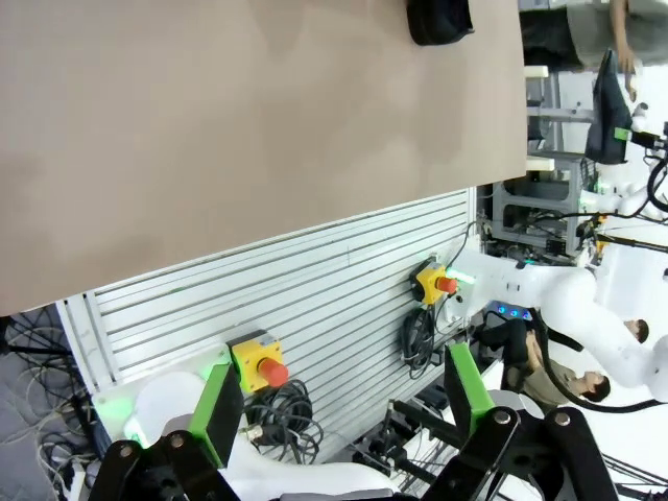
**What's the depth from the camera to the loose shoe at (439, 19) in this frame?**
From where the picture was taken, the loose shoe at (439, 19) is about 50.8 cm away.

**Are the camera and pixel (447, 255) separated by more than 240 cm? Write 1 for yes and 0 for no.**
0

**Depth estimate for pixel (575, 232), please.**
The z-distance from the camera to pixel (575, 232) is 228.0 cm.

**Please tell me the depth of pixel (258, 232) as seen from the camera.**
The distance between the lens and pixel (258, 232) is 44.9 cm.

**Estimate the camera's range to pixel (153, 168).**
Pixel (153, 168) sits 34.7 cm from the camera.

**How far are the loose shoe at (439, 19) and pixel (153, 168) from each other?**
Taking depth into account, the loose shoe at (439, 19) and pixel (153, 168) are 48.3 cm apart.

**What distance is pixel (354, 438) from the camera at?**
The estimated depth of pixel (354, 438) from the camera is 89.5 cm.

